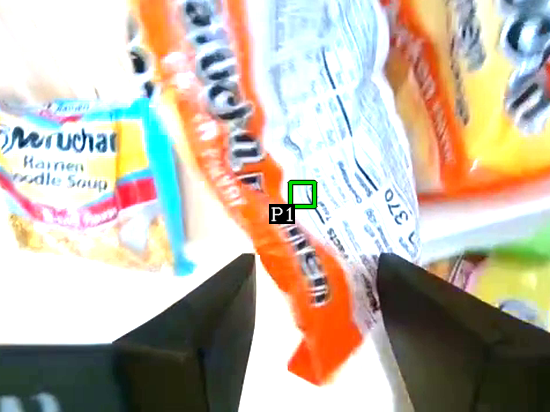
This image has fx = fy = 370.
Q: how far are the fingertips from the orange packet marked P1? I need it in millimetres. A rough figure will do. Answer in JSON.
{"answer_mm": 24}

